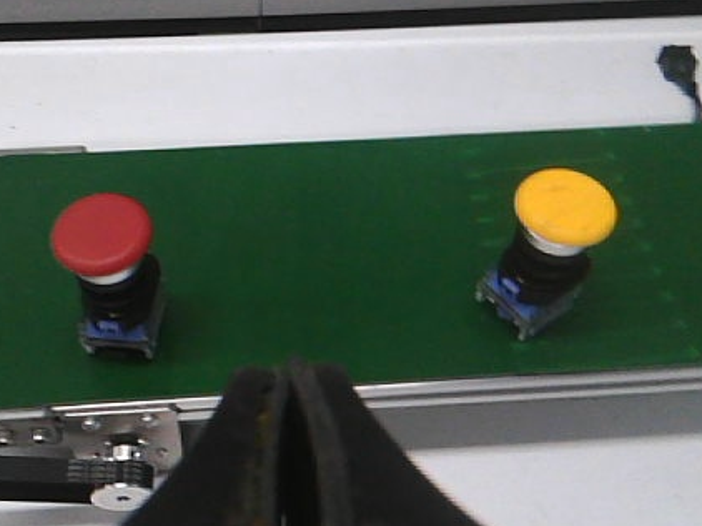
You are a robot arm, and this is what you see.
Input: After a 180-degree roll of the camera about its lens axis, is the yellow button located at column 559, row 203 pictured to the right or left of the red button located at column 102, row 235?
A: left
B: right
Output: A
Input: Someone directly behind the camera, looking where it looks, wants to face the yellow button located at column 559, row 203. Should they turn left or right?
A: left
B: right
Output: B
Input: Which side of the frame, right or left, is free of the red button located at column 102, row 235?
A: right
B: left
Output: A
